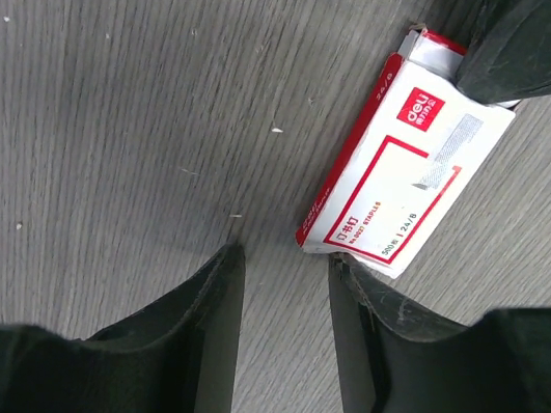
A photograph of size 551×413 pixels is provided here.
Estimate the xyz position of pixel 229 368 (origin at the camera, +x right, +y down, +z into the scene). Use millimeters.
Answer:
(-13, 45, 113)

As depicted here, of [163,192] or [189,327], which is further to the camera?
[163,192]

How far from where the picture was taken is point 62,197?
0.140m

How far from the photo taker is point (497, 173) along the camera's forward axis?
0.135 m

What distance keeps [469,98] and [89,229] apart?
0.130 metres

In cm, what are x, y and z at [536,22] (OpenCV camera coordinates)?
(4.8, -3.4, 7.2)

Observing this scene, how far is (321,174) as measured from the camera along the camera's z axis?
0.444 ft

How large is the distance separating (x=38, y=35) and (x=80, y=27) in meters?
0.012

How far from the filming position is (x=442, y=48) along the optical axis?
104mm

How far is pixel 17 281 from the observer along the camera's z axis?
159mm

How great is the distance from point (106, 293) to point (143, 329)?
99 millimetres

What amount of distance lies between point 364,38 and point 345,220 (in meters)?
0.055

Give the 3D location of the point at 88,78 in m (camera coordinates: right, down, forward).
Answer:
(-0.053, -0.037, 0.118)

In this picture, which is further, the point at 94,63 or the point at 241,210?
the point at 241,210

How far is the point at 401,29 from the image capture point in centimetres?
11.1

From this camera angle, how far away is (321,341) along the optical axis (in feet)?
0.590

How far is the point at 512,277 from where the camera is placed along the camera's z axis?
161mm

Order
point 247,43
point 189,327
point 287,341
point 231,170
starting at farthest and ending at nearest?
point 287,341 > point 231,170 > point 247,43 > point 189,327

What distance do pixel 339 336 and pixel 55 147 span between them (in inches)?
4.12

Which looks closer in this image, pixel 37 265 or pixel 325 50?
pixel 325 50

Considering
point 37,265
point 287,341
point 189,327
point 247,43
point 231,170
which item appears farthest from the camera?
point 287,341

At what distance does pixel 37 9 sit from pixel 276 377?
0.169m

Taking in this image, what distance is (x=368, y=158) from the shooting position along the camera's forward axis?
0.120 metres
